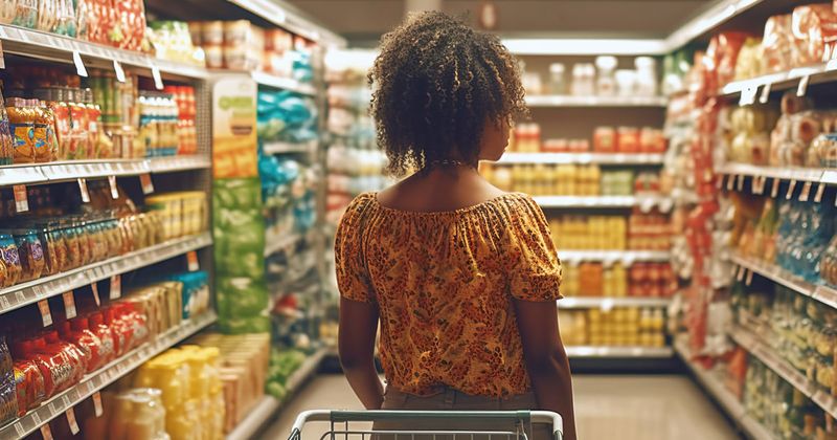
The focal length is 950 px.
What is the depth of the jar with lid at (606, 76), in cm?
704.7
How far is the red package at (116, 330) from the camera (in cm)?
369.9
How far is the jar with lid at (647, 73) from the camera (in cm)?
707.0
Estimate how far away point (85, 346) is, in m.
3.467
